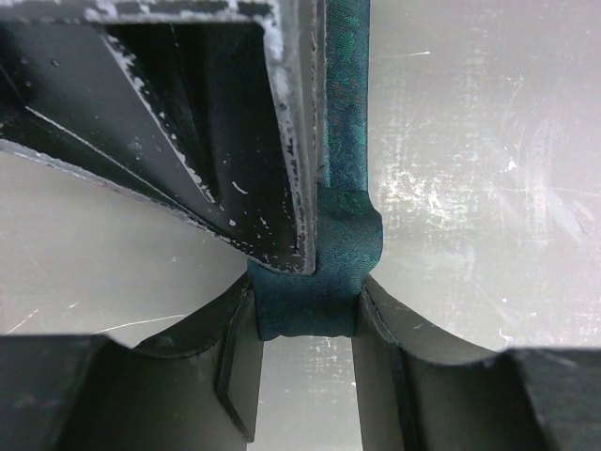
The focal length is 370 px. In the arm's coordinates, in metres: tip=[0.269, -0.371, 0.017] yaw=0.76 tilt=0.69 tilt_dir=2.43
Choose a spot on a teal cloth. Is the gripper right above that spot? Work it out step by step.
Teal cloth: pixel (315, 304)
Where the gripper would land: (307, 273)
Offset right in the image ≈ 0.006 m
Offset up in the image ≈ 0.000 m
Image right, in the arm's axes = (cos(yaw), sin(yaw)) = (cos(0.76), sin(0.76)) = (0.725, 0.689)
Image up, in the arm's axes = (-sin(yaw), cos(yaw)) = (-0.689, 0.725)
Move = offset right × image right + offset up × image up = 0.006 × (0.725, 0.689) + 0.000 × (-0.689, 0.725) = (0.004, 0.004) m
Goal = tip + move = (0.269, -0.371) + (0.004, 0.004) = (0.273, -0.367) m
Length of the move = √(0.004² + 0.004²) = 0.006 m
Lined up (within 0.02 m)? 0.006 < 0.02, so yes
